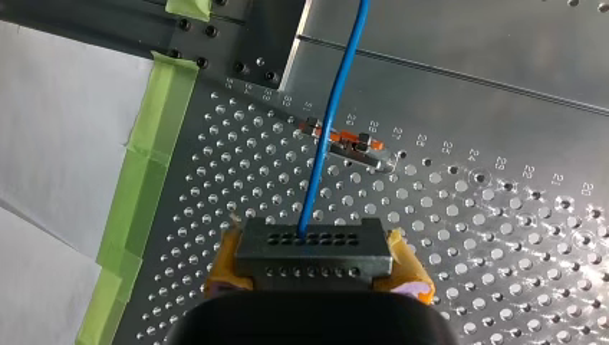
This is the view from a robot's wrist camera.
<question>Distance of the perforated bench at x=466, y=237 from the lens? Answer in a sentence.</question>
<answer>The camera sees the perforated bench at x=466, y=237 at a depth of 332 millimetres.</answer>
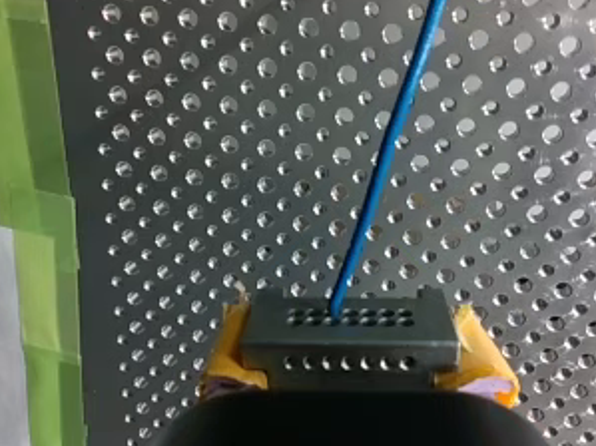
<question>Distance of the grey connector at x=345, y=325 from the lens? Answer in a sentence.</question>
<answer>The camera sees the grey connector at x=345, y=325 at a depth of 125 millimetres.</answer>
